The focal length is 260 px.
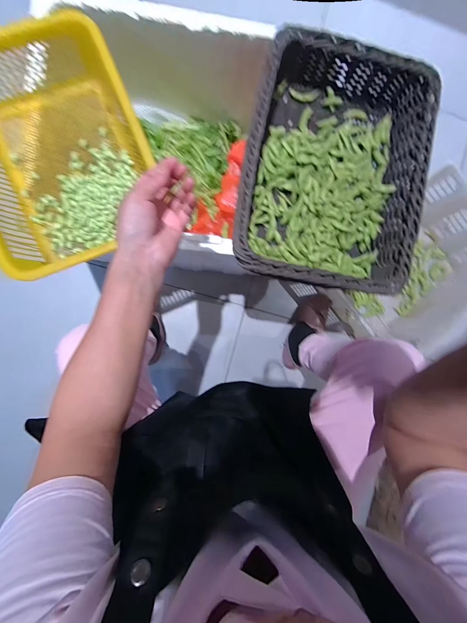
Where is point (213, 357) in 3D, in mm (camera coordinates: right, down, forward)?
(-61, 143, 805)

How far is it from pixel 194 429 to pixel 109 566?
0.22 metres

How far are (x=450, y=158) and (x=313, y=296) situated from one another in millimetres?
662

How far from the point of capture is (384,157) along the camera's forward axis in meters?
0.50

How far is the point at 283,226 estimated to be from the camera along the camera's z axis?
1.617ft

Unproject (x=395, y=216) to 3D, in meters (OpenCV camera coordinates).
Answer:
(0.285, -0.167, 0.459)

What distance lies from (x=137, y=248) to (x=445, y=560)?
1.211ft

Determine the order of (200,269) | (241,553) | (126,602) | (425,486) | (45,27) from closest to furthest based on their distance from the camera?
1. (126,602)
2. (241,553)
3. (425,486)
4. (45,27)
5. (200,269)

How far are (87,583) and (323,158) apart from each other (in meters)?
0.60

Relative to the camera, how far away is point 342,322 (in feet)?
2.76

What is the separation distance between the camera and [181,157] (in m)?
0.69

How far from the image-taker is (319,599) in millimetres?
177

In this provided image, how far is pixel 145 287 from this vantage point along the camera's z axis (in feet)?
0.93

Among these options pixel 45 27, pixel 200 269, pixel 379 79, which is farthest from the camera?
pixel 200 269

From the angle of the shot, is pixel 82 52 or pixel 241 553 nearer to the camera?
pixel 241 553

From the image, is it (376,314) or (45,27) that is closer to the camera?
(45,27)

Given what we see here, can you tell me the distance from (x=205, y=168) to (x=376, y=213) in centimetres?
43.5

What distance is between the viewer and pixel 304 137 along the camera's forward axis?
1.576 ft

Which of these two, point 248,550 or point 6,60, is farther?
point 6,60

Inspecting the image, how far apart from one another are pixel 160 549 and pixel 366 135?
0.68m

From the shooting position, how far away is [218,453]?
1.252ft

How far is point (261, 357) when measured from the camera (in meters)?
0.82

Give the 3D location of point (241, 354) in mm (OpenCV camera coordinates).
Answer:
(24, 134, 815)
